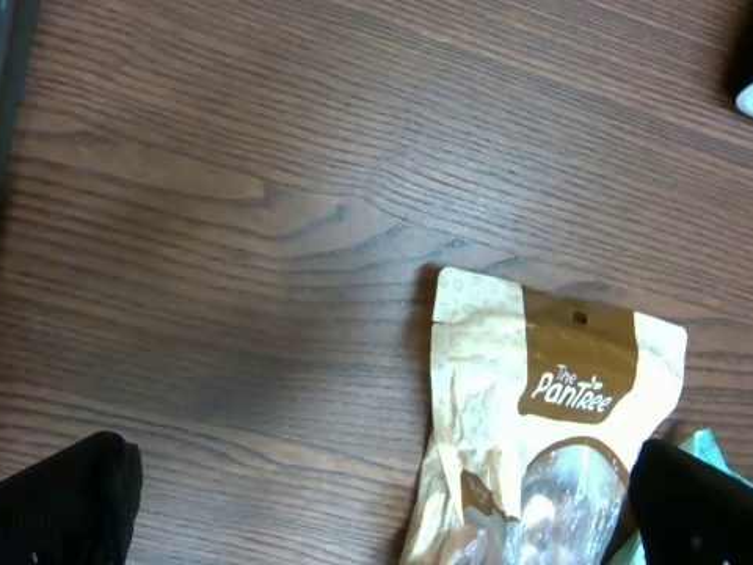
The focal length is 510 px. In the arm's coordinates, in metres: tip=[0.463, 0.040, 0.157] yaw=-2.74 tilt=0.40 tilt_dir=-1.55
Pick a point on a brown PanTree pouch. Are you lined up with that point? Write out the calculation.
Brown PanTree pouch: pixel (559, 369)
Spot straight below the gripper: (326, 322)
Error right in the picture ≈ 0.105 m
Error up in the picture ≈ -0.018 m
Picture right, in the arm's axes = (cos(yaw), sin(yaw)) = (cos(-2.74), sin(-2.74)) = (-0.920, -0.391)
Picture up, in the arm's axes = (-sin(yaw), cos(yaw)) = (0.391, -0.920)
Move = error right · picture right + error up · picture up = 0.105 · (-0.920, -0.391) + (-0.018) · (0.391, -0.920) = (-0.104, -0.024) m
Target = tip + move = (0.463, 0.040) + (-0.104, -0.024) = (0.359, 0.016) m
Length of the move = √((-0.104)² + (-0.024)²) = 0.107 m
Lined up (within 0.02 m)? 0.107 ≥ 0.02, so no
